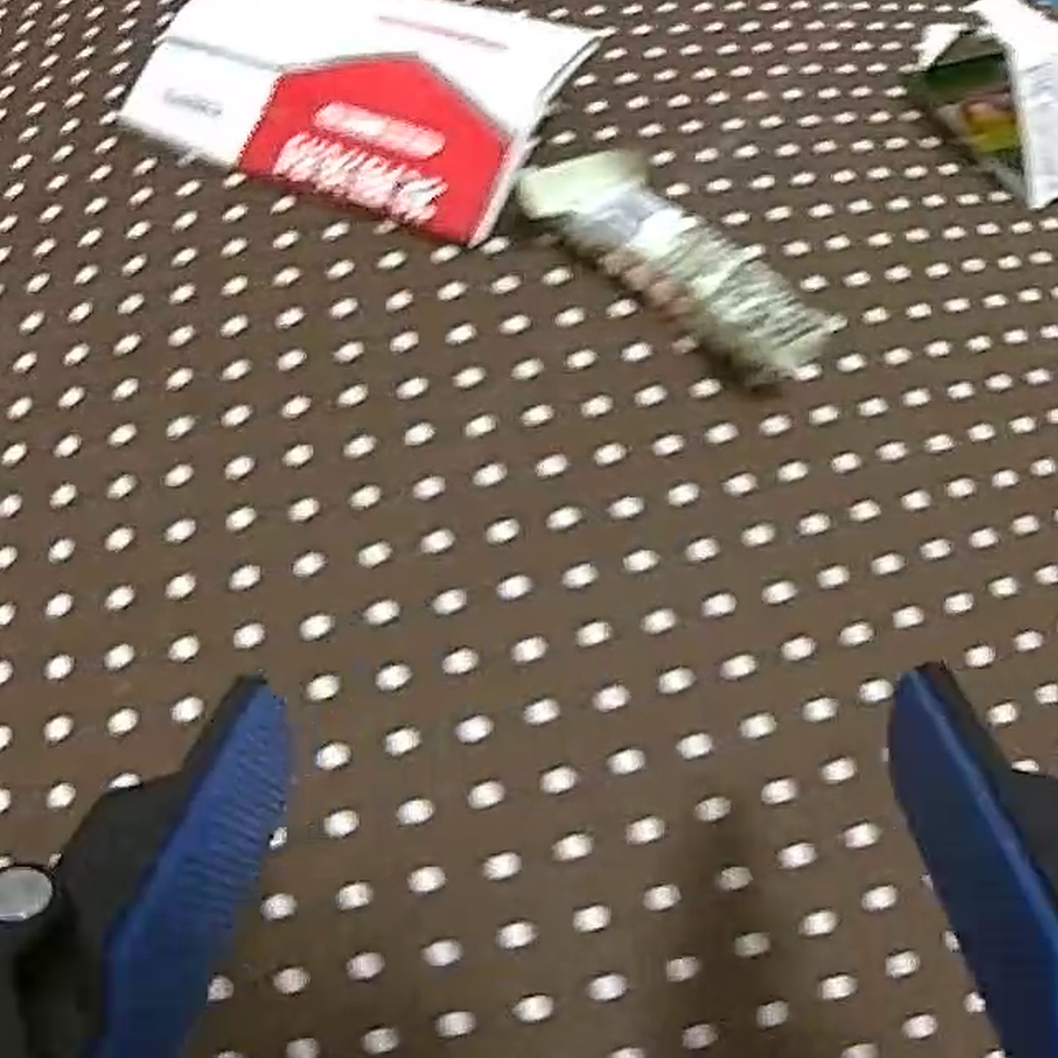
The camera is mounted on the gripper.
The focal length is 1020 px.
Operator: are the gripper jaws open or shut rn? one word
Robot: Open
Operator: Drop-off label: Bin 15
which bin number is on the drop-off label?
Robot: The drop-off label says bin 15.
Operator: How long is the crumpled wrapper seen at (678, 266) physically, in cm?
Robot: Estimated 7.5 centimetres.
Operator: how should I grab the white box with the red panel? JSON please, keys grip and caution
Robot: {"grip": "light pinch across its narrower side", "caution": "don't squeeze hard, it could crush"}
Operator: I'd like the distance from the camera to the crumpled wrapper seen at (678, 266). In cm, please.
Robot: About 21.7 centimetres from the camera.
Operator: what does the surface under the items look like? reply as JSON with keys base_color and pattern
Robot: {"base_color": "brown", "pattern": "white dots"}
